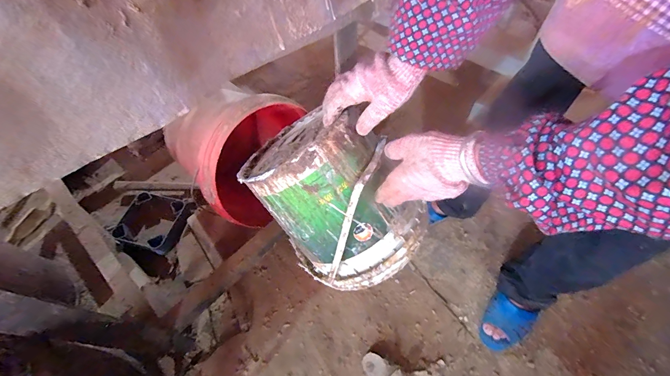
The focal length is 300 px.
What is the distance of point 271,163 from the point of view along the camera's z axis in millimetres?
484

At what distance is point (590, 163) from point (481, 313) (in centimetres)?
56.4

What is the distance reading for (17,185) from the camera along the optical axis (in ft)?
0.66

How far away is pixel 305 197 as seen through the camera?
446 millimetres

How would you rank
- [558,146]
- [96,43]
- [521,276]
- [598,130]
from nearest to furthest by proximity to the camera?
[96,43], [598,130], [558,146], [521,276]

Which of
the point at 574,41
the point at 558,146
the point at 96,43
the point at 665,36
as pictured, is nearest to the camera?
the point at 96,43

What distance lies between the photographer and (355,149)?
45.3cm

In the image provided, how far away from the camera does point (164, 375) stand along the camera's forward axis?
0.63 m

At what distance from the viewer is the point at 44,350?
14.61 inches

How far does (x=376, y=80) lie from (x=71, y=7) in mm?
290

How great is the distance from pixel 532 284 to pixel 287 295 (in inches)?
20.70

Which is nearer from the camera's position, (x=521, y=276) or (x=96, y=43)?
(x=96, y=43)

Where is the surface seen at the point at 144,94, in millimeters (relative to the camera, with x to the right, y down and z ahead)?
(-142, -70, 223)

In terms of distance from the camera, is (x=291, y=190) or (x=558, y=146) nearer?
(x=558, y=146)

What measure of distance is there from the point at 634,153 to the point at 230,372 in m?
0.73

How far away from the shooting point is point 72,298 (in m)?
0.69

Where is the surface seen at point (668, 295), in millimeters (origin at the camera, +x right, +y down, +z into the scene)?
(766, 246, 689)

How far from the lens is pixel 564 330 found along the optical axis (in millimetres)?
674

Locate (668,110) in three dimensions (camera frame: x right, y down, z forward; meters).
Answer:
(0.219, -0.051, 0.197)

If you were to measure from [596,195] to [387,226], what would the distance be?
284 mm

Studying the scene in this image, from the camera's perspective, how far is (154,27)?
0.22 m

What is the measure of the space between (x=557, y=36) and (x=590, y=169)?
27.6 centimetres

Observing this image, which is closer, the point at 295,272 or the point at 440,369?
the point at 440,369
